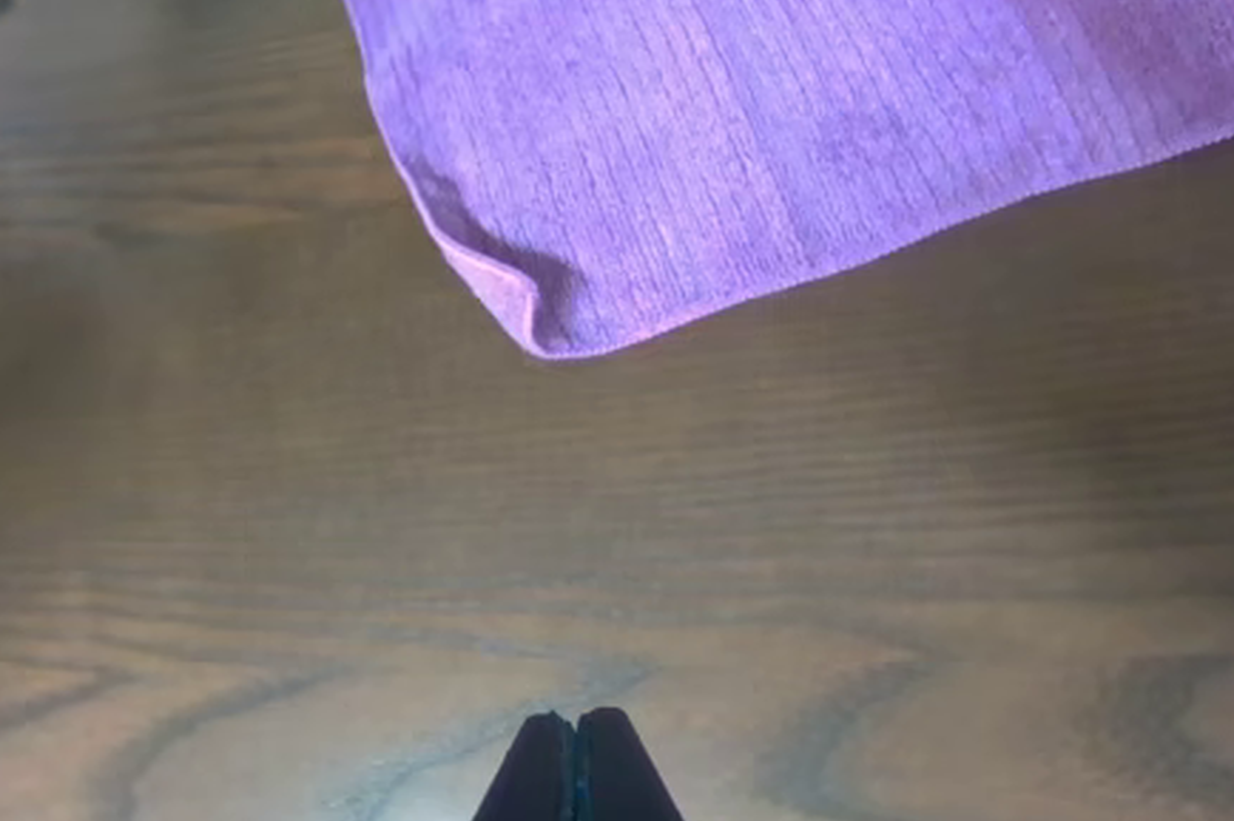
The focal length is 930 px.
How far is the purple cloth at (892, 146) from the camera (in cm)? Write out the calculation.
Actual size ≈ 27.2 cm
Opposite edges: (390, 146), (1198, 146)
Size in the image = 1198 − 390 = 808 px
Depth = focal length × actual size ÷ size in the image = 930 × 27.2 ÷ 808 = 31.3 cm
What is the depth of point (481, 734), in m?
0.299
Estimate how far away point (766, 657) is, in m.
0.283
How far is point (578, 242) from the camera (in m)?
0.331
